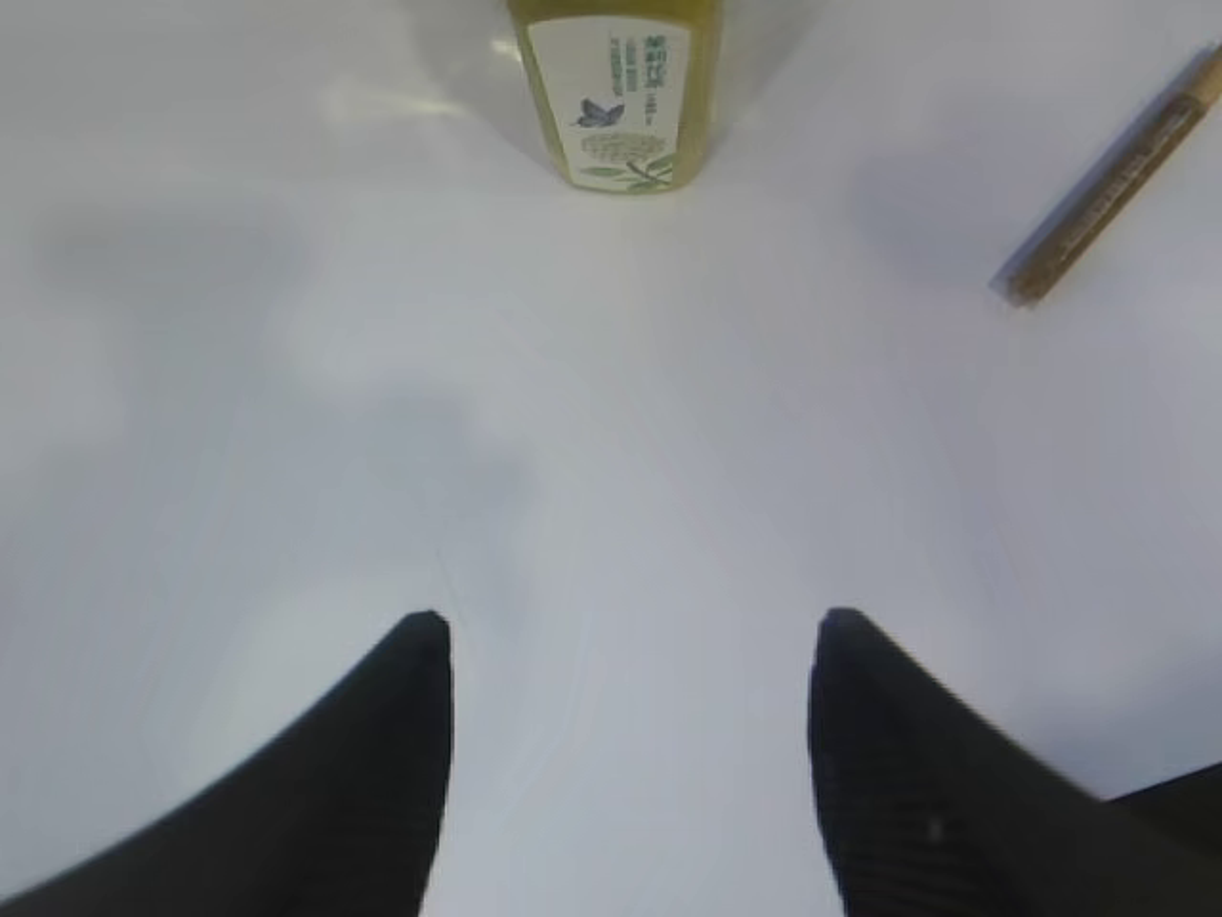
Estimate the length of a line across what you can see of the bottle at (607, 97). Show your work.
True size ≈ 5.6 cm
Endpoints: (535, 97), (711, 97)
Apparent size = 711 - 535 = 176 px
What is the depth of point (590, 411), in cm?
35.7
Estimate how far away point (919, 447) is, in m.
0.35
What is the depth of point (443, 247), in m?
0.37
